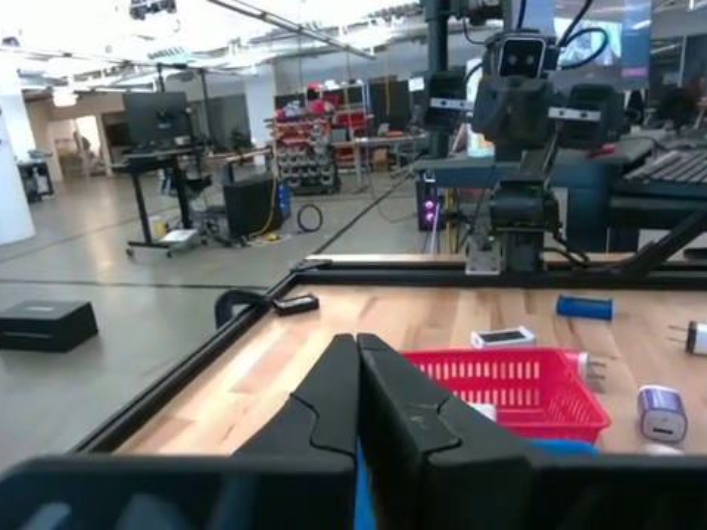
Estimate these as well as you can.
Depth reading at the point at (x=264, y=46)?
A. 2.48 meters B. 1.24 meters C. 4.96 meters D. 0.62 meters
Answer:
C
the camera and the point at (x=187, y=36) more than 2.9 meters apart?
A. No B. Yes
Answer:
B
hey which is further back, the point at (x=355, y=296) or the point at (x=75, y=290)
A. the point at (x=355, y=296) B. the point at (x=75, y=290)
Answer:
B
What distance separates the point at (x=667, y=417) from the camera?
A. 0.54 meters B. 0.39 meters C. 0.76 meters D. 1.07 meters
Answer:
B
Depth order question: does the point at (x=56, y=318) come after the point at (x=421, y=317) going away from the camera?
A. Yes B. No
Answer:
A
